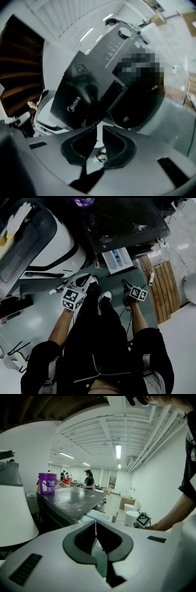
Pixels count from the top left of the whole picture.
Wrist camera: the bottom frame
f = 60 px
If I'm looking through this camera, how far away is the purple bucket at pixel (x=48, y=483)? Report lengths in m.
0.366 m
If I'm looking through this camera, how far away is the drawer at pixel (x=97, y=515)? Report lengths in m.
0.287 m
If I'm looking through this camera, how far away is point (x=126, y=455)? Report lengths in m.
2.610 m
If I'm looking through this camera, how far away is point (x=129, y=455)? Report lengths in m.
2.563 m
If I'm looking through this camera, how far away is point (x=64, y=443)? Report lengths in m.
1.937 m
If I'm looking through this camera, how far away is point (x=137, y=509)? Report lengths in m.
2.186 m
